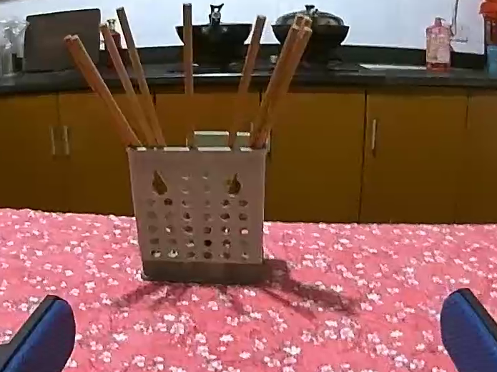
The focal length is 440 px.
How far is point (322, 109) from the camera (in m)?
1.546
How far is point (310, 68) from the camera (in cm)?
165.0
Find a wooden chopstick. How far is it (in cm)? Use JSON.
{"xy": [74, 46], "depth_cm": 33.5}
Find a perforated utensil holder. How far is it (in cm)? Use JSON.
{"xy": [197, 203], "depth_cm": 41.7}
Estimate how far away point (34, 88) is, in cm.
150.5
